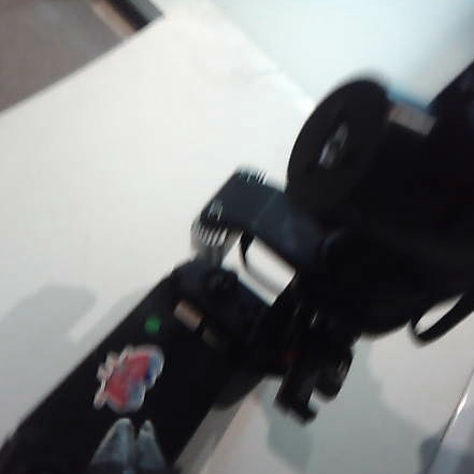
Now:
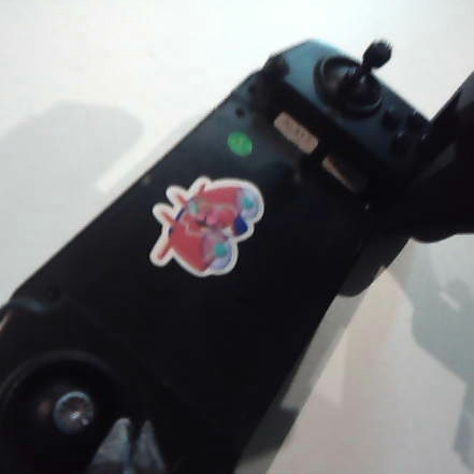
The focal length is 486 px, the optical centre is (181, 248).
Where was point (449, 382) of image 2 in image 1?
[286, 467]
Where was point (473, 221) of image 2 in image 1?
moved
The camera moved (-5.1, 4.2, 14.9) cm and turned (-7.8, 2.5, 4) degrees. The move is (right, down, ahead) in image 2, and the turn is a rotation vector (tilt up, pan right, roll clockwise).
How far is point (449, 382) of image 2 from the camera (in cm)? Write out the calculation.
Match in image 1: (286, 467)
Lens distortion: small
With the camera's turn undone = (286, 467) rotated by (7.8, -2.5, -4) degrees = (271, 384)
Shift in x = 271 - 449 = -178 px
Pixels from centre = 271 - 181 = 90 px
Depth = (focal length * move right - pixels from centre * move ahead) / shift = (486 * (-5.1) - 90 * 14.9) / (-178) = (-2478.6 - 1341) / (-178) = -3819.6 / (-178) = 21.5 cm
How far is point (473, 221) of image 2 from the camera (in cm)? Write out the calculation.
Match in image 1: it moved, so can't triangulate
Estimated depth ≈ 16.5 cm
